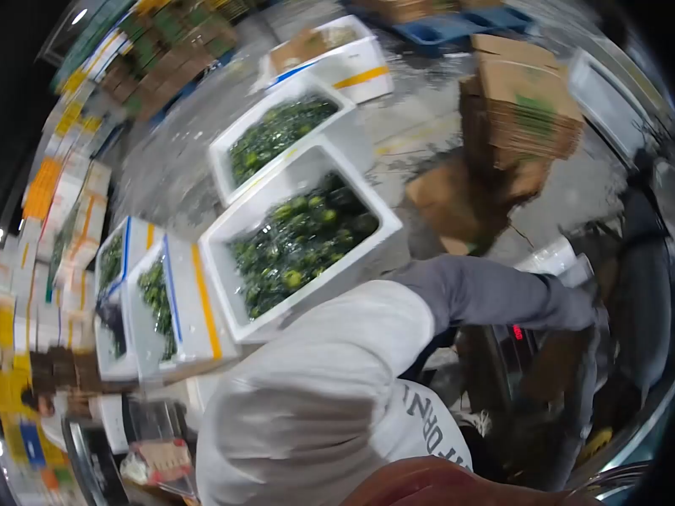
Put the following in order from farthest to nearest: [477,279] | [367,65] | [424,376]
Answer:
[367,65], [424,376], [477,279]

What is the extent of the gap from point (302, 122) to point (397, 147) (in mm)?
349

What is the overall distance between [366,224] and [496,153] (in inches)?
15.87

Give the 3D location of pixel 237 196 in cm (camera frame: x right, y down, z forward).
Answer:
(-28.9, -16.8, 71.1)

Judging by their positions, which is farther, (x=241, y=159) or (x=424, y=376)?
(x=241, y=159)

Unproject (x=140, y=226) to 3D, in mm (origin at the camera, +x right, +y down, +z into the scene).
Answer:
(-1408, -208, 1472)

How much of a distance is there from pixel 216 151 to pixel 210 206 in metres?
0.440

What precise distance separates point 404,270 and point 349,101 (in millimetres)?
616

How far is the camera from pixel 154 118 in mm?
1822

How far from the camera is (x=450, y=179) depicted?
2.348 feet

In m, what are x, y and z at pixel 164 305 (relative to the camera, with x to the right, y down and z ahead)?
(-0.732, 0.223, 0.913)

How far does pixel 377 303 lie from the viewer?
0.217 m

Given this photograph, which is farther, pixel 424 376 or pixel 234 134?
pixel 234 134

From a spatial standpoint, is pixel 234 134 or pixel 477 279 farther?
pixel 234 134

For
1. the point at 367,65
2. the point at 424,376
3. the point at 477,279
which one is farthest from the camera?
the point at 367,65

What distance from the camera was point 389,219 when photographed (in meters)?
0.544

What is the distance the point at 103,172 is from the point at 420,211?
266.9cm

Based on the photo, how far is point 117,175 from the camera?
6.412ft

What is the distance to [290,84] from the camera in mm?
820

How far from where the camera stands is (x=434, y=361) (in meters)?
0.705

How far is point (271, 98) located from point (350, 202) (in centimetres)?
53.4

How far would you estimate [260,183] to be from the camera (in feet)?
2.304

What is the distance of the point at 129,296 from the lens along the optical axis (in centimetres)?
84.8
